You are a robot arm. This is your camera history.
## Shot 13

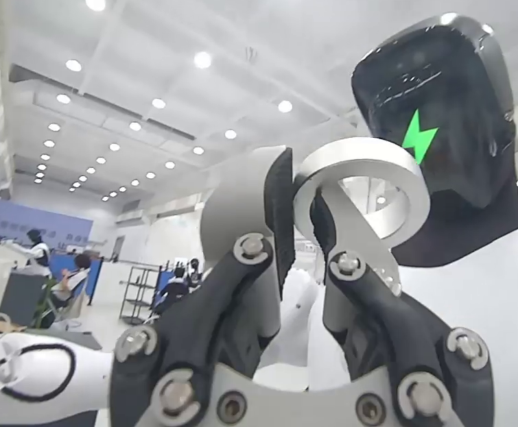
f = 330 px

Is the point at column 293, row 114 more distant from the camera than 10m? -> No.
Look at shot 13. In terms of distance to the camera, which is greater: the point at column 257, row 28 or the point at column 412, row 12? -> Farther: the point at column 257, row 28
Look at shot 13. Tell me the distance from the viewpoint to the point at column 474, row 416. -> It's 0.06m away.
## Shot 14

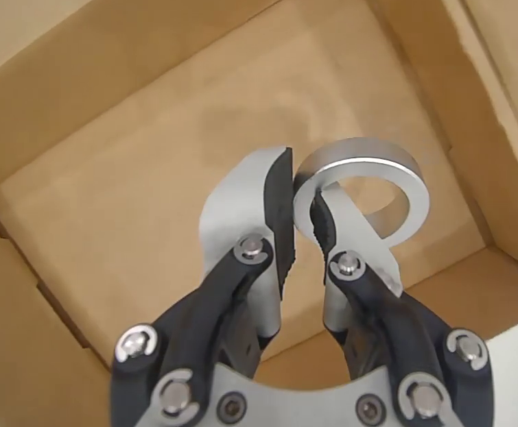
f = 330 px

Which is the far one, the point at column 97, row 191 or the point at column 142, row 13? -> That's the point at column 97, row 191.
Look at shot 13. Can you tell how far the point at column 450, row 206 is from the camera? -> Somewhere near 0.35m.
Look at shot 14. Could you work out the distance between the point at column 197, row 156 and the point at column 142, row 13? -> About 0.09m.
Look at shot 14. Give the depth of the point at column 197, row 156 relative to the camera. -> Depth: 0.21m.
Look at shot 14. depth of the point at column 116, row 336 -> Estimated at 0.26m.
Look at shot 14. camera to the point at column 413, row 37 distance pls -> The point at column 413, row 37 sits about 0.15m away.
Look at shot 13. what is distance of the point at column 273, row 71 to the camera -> Roughly 5.22m.
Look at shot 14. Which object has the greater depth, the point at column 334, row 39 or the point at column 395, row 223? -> It's the point at column 334, row 39.
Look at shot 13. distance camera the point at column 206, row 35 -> The camera is 4.82m from the point at column 206, row 35.
